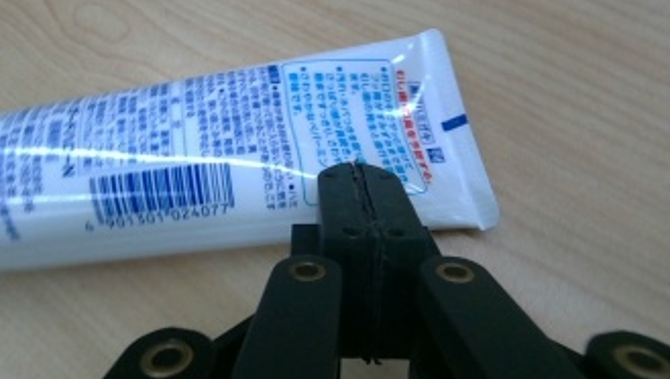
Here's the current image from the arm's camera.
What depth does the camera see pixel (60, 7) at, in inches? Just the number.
6.0
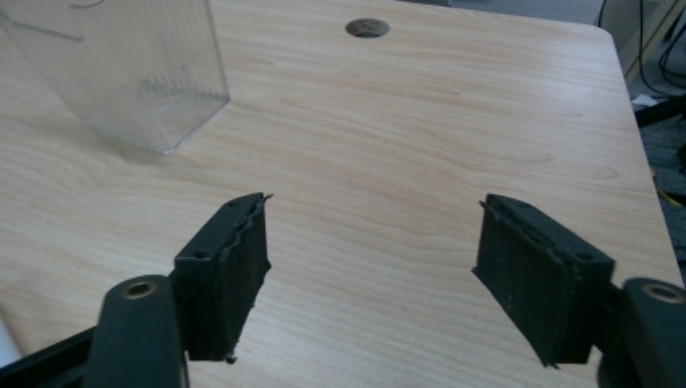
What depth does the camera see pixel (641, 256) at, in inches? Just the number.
7.8
